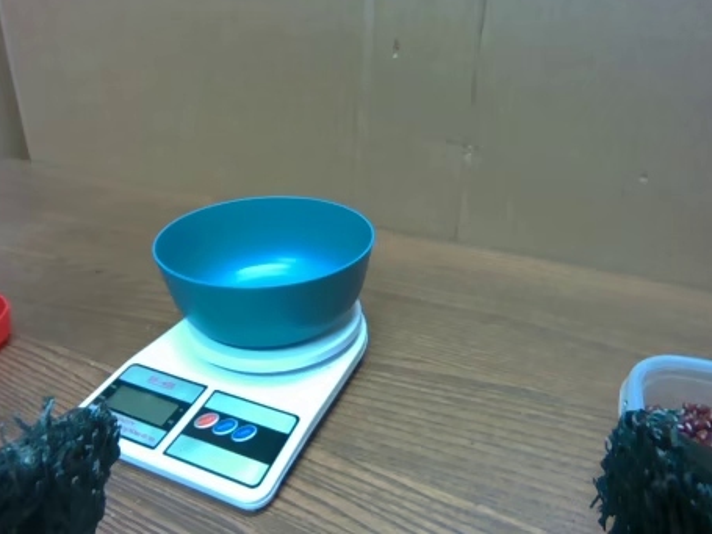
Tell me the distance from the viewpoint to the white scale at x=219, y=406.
It's about 34.1 cm away.

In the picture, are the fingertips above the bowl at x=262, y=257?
No.

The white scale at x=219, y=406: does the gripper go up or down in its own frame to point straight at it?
It's down.

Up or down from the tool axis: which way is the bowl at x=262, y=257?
Move down.

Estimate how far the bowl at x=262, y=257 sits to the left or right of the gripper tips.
It comes to 10.1 cm left.

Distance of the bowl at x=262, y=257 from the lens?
It's about 47.5 cm away.

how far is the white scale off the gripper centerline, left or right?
I'd say 10.0 cm left.

